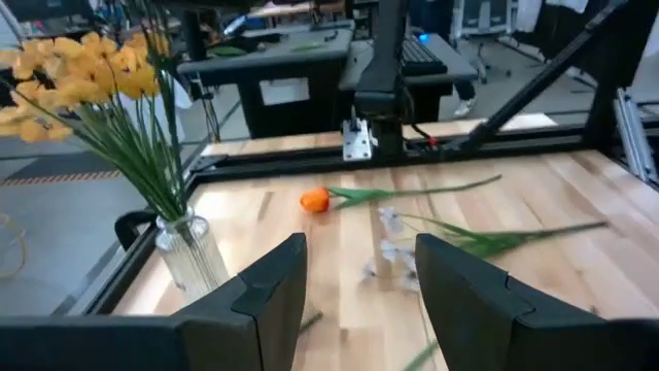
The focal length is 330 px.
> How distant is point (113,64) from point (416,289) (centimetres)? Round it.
~37 centimetres
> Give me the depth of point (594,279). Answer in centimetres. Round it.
~36 centimetres
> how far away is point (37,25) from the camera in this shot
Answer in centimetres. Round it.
~312 centimetres
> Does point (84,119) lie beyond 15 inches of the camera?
no
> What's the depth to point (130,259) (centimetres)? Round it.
~45 centimetres
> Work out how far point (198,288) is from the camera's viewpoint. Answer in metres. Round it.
~0.33 metres
